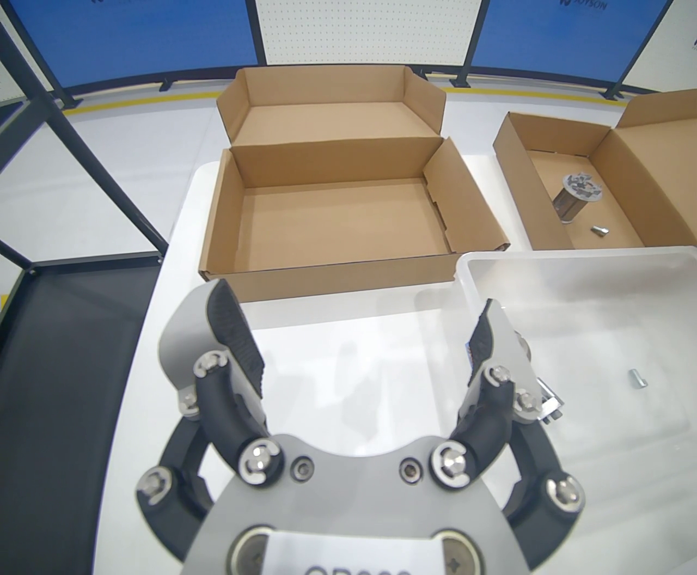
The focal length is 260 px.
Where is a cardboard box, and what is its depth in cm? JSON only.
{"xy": [349, 194], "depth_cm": 40.5}
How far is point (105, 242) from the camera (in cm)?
100.3
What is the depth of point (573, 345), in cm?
29.6
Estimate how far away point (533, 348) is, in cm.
29.4
